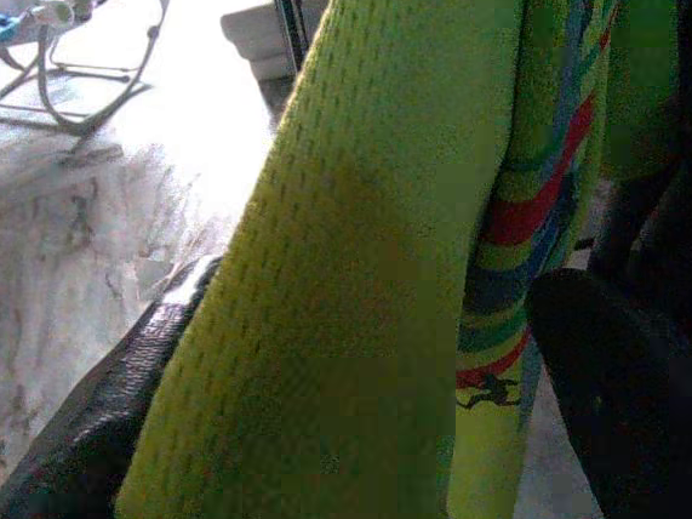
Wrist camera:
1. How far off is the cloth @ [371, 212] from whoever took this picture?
2.3 in
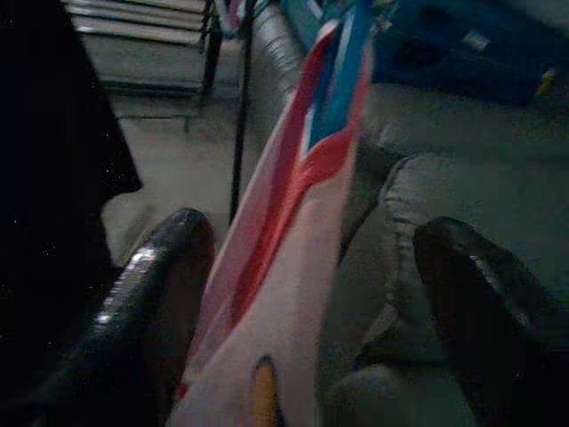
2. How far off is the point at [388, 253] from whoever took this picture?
16.6 in
